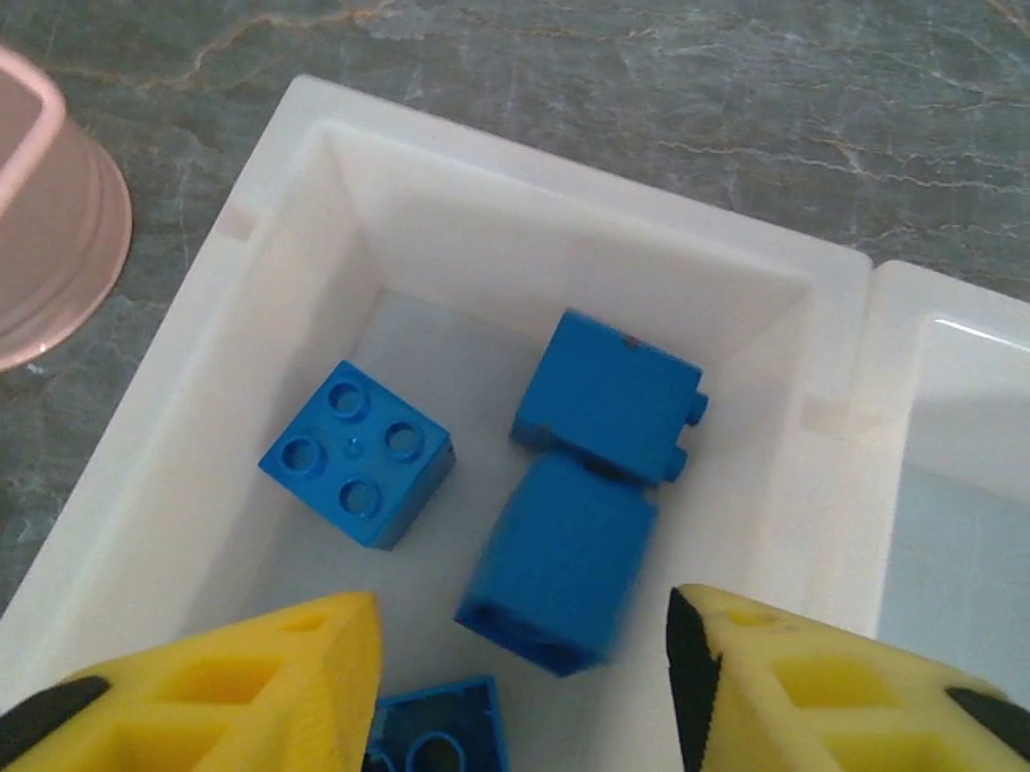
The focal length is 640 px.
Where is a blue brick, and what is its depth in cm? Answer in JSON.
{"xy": [359, 454], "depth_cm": 14.3}
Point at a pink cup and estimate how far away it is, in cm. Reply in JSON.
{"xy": [66, 209], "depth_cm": 17.0}
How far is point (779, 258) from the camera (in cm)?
11.9
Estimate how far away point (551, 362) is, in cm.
15.8
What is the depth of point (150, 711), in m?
0.06
